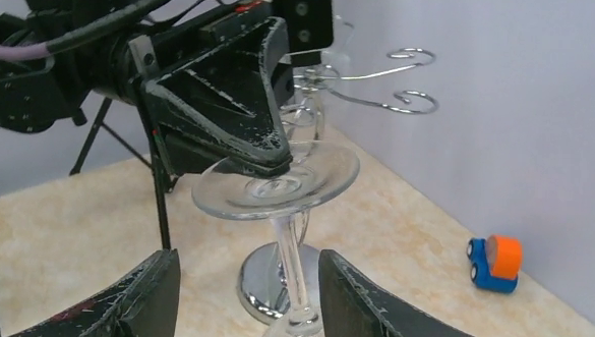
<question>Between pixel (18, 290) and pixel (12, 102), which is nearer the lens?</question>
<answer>Pixel (12, 102).</answer>
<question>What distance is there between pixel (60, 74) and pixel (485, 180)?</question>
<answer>About 630 mm.</answer>
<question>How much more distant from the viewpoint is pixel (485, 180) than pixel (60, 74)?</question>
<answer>About 435 mm.</answer>
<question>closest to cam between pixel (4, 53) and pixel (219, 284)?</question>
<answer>Pixel (4, 53).</answer>
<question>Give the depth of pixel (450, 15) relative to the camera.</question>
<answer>About 695 mm.</answer>
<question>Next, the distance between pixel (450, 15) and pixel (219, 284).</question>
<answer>About 524 mm.</answer>
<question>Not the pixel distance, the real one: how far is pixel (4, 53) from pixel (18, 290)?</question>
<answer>About 443 mm.</answer>
